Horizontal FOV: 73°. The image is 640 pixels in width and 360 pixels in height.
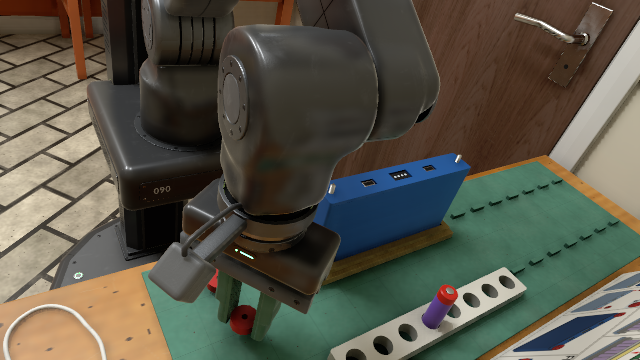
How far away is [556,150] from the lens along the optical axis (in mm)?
869

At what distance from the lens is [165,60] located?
63.8cm

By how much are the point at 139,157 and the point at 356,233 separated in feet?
1.297

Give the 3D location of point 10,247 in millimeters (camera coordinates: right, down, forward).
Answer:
(-977, 213, 1367)

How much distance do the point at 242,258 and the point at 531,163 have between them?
66.8cm

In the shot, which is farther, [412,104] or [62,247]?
[62,247]

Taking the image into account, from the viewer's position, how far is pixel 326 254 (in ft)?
0.998

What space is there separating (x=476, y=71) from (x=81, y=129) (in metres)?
1.666

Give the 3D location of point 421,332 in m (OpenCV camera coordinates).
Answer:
(0.103, 0.154, 0.438)

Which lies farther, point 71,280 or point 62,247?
point 62,247

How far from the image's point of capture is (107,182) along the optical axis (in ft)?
5.513

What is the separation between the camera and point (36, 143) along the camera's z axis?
1.765m

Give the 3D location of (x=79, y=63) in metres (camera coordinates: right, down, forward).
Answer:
(-1.196, -0.579, 2.154)

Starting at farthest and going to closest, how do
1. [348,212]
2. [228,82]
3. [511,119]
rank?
[511,119] > [348,212] > [228,82]

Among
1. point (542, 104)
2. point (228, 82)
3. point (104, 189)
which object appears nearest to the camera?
point (228, 82)

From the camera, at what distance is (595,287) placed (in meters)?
0.575

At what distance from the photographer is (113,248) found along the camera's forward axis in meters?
1.146

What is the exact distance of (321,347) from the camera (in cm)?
41.7

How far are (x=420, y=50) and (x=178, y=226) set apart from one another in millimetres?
1012

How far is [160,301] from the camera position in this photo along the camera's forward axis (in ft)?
1.370

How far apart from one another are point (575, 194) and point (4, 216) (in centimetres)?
166.0

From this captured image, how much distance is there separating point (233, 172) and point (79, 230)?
144.1cm

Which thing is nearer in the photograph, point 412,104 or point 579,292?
point 412,104
